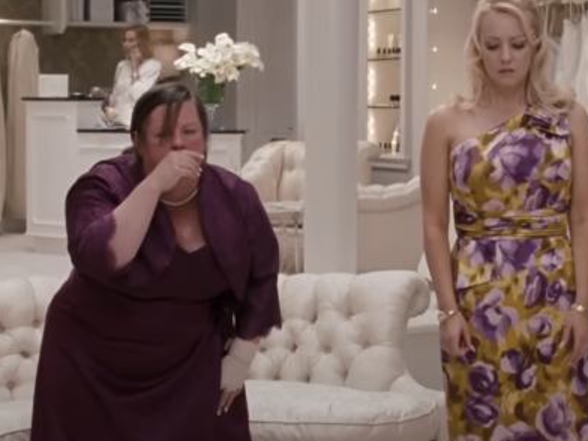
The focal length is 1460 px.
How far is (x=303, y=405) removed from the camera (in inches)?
157

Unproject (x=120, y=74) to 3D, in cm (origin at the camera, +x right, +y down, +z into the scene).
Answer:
(-129, -109, 1090)

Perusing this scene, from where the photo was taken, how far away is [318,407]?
3972 mm

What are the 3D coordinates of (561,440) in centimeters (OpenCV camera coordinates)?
(60, 49, 325)

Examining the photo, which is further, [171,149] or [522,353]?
[522,353]

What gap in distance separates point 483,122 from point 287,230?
550 centimetres

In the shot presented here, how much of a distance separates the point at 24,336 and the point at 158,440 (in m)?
1.65

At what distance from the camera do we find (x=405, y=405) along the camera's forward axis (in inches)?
158

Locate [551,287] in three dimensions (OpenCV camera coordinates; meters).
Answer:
(0.57, 0.15, 3.23)

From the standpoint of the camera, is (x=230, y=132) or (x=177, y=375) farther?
(x=230, y=132)

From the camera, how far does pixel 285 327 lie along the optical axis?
4.53 m

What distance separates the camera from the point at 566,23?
324 inches

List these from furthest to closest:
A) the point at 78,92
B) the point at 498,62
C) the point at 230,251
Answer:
the point at 78,92 > the point at 498,62 > the point at 230,251

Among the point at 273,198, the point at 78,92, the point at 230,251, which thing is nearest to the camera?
the point at 230,251

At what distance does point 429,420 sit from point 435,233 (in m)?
0.92

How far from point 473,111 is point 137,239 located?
99 cm

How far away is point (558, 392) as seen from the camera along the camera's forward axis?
10.6 feet

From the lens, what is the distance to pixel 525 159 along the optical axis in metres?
3.19

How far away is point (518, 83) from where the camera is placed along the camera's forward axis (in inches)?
127

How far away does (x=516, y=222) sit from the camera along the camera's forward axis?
10.6ft

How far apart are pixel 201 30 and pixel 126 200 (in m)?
10.5

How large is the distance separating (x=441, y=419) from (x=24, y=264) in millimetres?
5993
